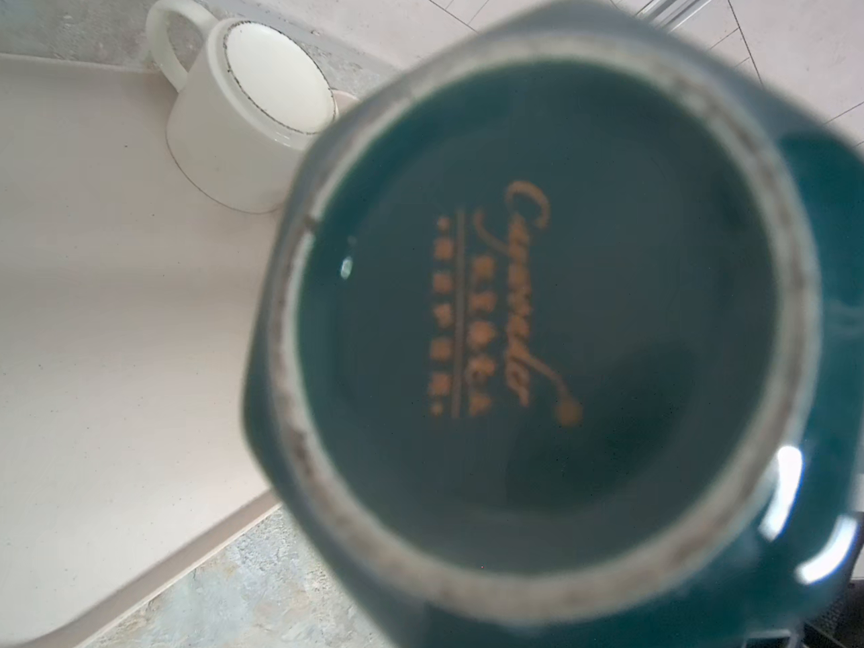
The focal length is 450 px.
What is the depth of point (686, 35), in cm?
58.7
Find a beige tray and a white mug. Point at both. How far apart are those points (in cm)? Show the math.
Beige tray: at (62, 475), depth ≈ 21.2 cm
White mug: at (255, 103), depth ≈ 25.9 cm
Gap in the image plane ≈ 19.9 cm
Depth gap = 25.9 - 21.2 = 4.7 cm
Total distance = √(gap in the image plane² + depth gap²) = √(19.9² + 4.7²) = 20.4 cm
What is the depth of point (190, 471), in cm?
25.0
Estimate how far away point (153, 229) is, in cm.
27.4
